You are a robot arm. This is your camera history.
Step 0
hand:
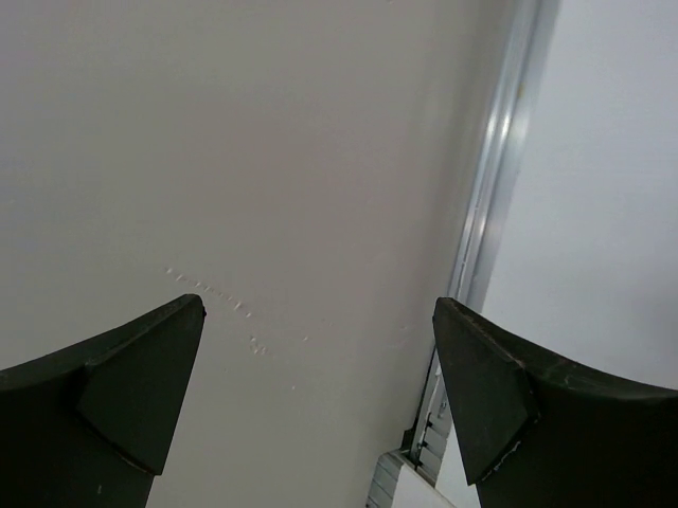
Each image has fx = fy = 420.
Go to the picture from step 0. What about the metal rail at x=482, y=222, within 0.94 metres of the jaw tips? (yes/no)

Yes.

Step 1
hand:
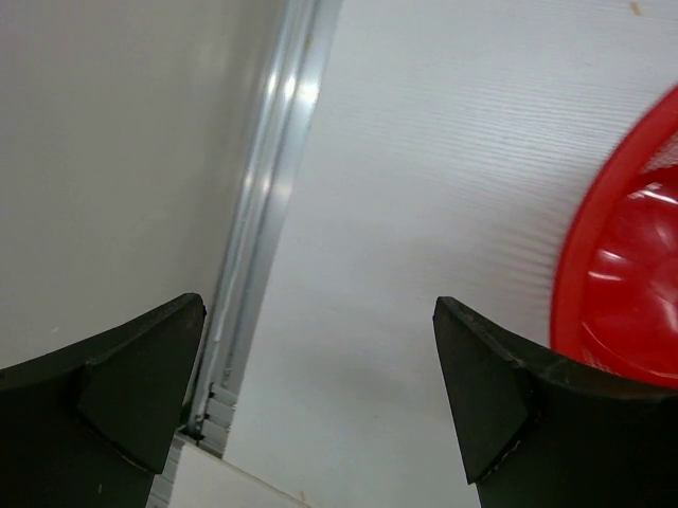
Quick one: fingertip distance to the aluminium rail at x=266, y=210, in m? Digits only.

0.339

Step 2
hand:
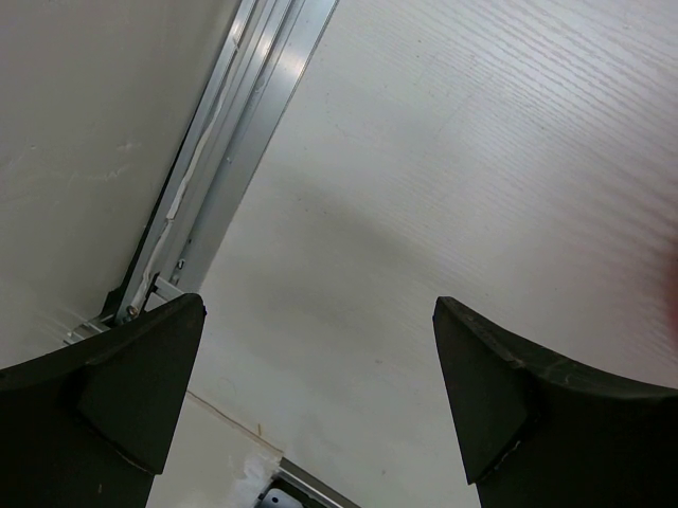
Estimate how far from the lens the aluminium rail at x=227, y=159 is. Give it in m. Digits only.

0.332

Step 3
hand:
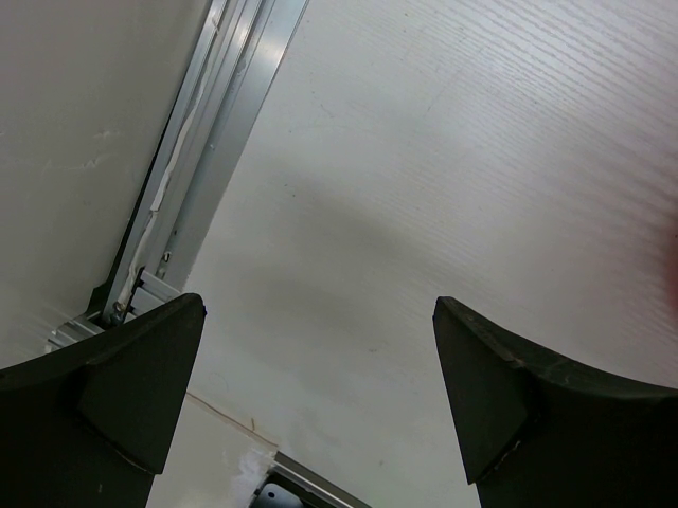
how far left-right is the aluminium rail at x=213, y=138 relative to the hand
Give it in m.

0.086 left

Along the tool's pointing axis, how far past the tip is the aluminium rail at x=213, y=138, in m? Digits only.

0.191

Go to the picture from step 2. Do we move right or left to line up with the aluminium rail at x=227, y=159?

left

